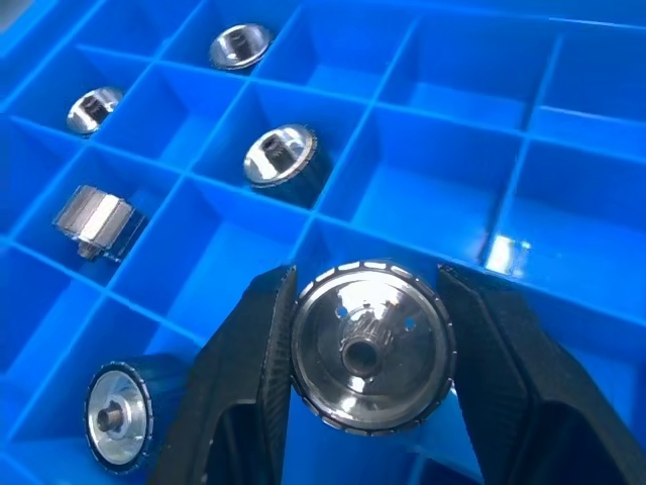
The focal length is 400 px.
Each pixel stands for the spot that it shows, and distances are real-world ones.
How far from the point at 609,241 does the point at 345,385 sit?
4.46 inches

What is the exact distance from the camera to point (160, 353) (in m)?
0.149

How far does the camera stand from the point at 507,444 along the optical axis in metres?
0.061

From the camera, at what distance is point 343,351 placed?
0.256ft

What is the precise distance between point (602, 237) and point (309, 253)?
0.102 m

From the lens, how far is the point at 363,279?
8.2cm

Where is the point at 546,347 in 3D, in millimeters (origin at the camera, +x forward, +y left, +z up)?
(62, -36, -16)

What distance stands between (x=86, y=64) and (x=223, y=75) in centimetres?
8.7

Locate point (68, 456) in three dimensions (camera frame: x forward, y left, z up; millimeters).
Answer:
(123, 80, -67)

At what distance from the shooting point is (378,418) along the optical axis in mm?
79

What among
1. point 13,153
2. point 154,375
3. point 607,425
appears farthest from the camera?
point 13,153

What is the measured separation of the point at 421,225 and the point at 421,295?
0.262 feet

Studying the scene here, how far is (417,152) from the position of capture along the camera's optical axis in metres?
0.158

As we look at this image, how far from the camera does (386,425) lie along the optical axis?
0.256ft

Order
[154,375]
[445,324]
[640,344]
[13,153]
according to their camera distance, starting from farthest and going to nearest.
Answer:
[13,153]
[154,375]
[640,344]
[445,324]

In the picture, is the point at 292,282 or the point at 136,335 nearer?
the point at 292,282

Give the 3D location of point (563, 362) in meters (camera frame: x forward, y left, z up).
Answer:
(0.060, -0.037, -0.018)

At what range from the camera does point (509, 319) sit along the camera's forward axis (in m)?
0.068

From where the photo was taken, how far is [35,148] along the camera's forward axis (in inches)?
7.56

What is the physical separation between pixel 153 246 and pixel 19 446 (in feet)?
0.240

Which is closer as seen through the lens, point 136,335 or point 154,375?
point 154,375

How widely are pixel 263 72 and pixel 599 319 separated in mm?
154

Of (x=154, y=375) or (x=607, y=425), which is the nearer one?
(x=607, y=425)
